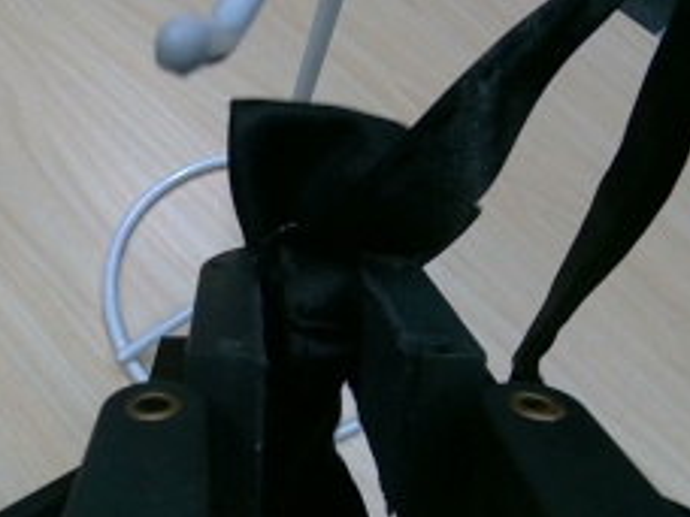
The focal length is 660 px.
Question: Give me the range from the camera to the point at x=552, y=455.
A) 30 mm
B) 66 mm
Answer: B)

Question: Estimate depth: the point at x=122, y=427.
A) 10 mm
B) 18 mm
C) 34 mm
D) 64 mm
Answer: D)

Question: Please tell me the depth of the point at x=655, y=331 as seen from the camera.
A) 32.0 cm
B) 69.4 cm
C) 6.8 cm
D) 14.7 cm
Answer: A)

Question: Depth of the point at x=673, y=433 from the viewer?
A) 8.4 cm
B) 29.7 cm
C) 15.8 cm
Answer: B)

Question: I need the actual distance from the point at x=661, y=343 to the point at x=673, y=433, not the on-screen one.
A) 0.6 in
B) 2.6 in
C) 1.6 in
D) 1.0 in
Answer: C)

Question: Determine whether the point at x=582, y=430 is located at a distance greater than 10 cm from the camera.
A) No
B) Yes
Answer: A)

